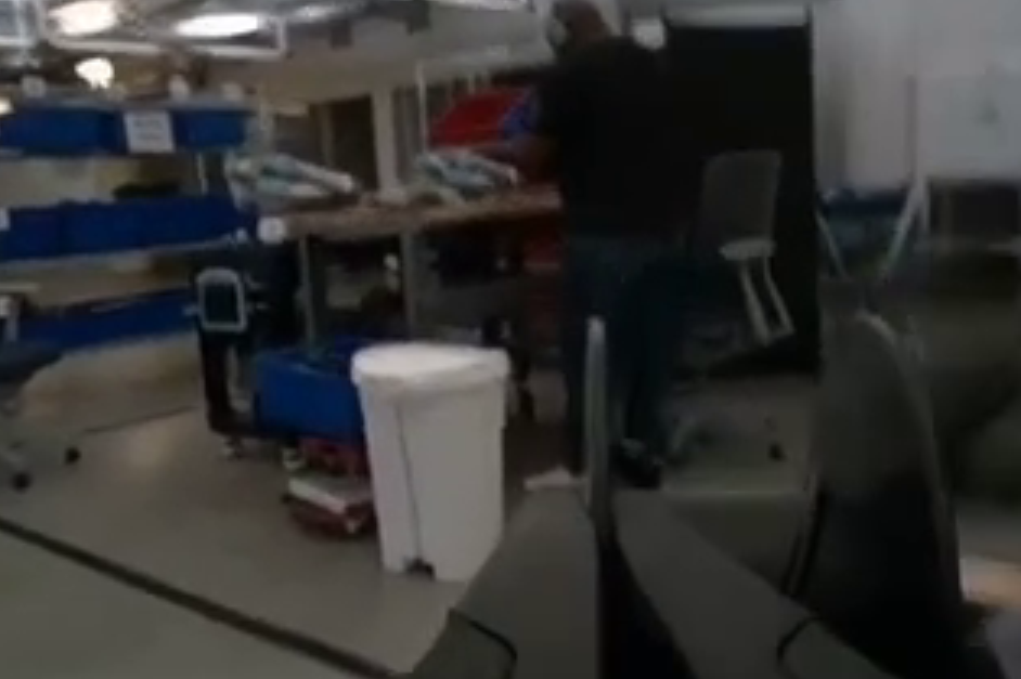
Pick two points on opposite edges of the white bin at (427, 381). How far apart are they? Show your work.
Real size ≈ 34.9 cm
Edge pixels: (372, 462), (502, 462)
Size in the image = 502 - 372 = 130 px
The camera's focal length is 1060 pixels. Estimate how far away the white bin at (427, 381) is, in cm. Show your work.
Depth = focal length * real size / size in the image = 1060 * 34.9 / 130 = 284.6 cm
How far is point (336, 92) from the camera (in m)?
5.533
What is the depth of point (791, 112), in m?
3.751
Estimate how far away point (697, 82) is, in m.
3.659
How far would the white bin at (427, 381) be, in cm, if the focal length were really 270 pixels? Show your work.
Depth = focal length * real size / size in the image = 270 * 34.9 / 130 = 72.5 cm
